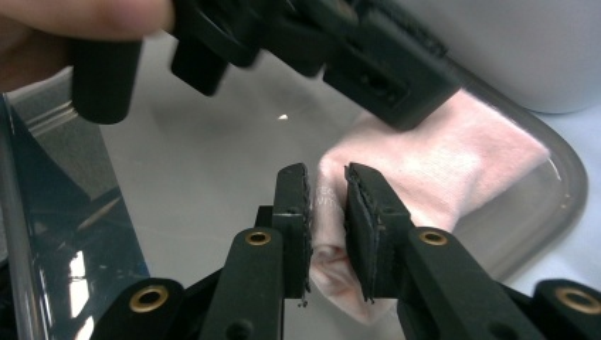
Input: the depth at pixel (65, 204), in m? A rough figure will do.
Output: 0.16 meters
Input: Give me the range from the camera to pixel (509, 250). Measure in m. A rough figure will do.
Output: 0.12 meters
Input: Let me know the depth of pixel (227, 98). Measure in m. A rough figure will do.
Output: 0.18 meters
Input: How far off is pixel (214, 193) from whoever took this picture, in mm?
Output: 150 millimeters
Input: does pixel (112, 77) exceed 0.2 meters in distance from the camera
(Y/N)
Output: N
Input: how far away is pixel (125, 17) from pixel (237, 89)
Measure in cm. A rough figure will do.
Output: 11 centimeters
